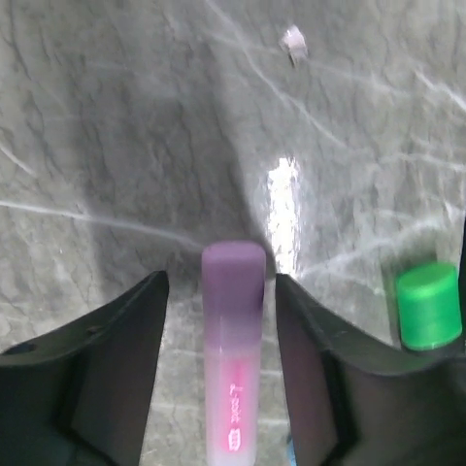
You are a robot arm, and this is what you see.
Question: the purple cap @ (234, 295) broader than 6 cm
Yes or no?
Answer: No.

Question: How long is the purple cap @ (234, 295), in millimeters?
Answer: Around 42 mm.

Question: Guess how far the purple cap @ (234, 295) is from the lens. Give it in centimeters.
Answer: Around 13.8 cm.

